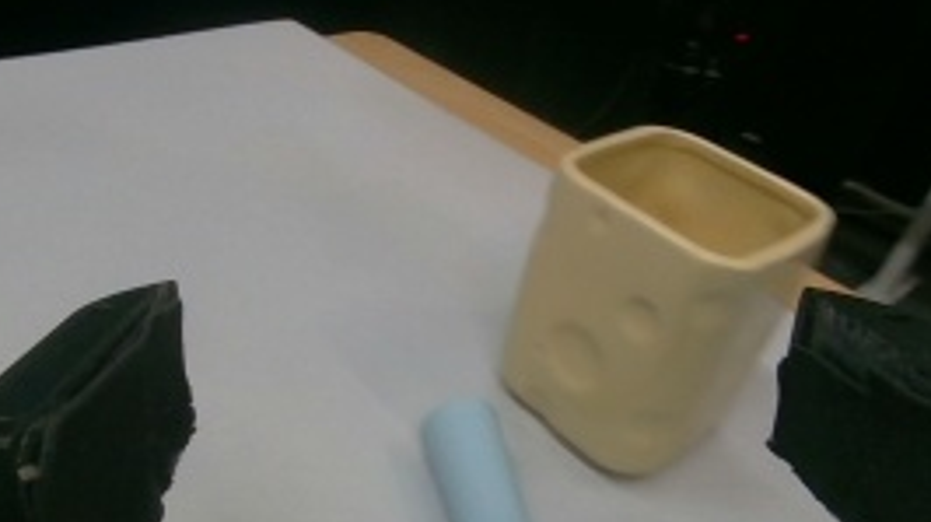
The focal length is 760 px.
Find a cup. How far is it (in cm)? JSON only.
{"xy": [600, 331], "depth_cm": 27.6}
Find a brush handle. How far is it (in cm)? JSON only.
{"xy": [470, 464], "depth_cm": 27.1}
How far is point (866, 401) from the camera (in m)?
0.08
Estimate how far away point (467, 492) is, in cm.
26.6
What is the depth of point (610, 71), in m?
1.84
